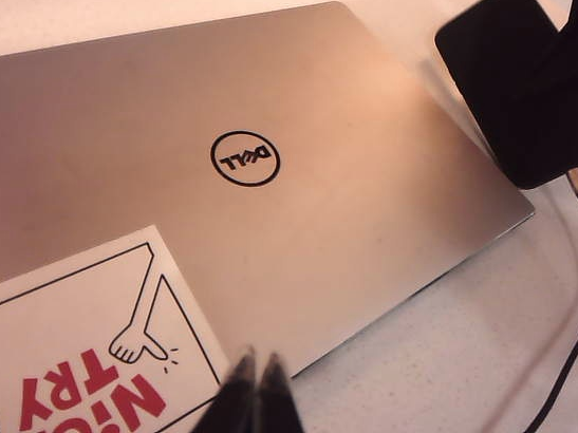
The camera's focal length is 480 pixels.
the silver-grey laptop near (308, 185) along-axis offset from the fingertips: 17.6 cm
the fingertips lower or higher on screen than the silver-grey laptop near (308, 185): Lower
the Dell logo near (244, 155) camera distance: 27.6 cm
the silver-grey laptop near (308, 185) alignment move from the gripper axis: 0.9 cm to the right; 5.7 cm down
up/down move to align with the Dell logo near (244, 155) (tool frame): 4.2 cm down
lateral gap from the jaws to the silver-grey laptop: 0.9 cm to the right
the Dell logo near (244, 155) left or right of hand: Left
